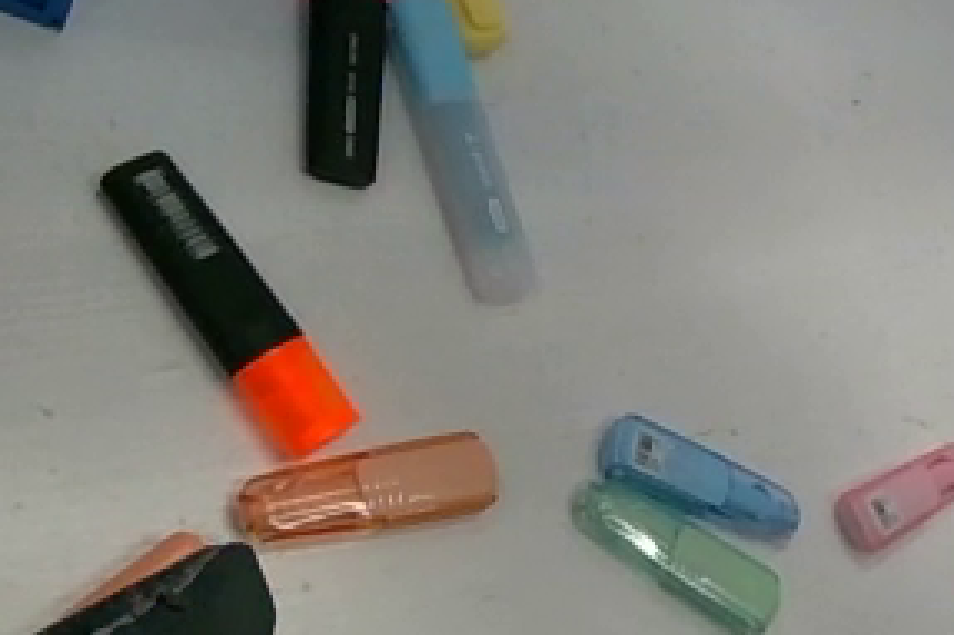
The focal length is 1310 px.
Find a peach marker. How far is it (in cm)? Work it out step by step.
Pixel: (360, 490)
Edges: (232, 516), (497, 467)
Span in pixels = √((497 - 232)² + (516 - 467)²) = 269 px
True span ≈ 8.7 cm
Depth = focal length · true span / span in pixels = 1310 · 8.7 / 269 = 42.4 cm
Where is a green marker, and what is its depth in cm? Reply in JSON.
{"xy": [676, 560], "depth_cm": 46.5}
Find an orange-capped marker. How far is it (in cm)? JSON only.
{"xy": [227, 307], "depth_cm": 39.6}
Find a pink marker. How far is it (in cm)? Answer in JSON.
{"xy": [909, 490], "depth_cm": 53.9}
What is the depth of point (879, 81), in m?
0.64
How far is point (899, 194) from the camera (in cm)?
61.8
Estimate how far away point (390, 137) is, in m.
0.47
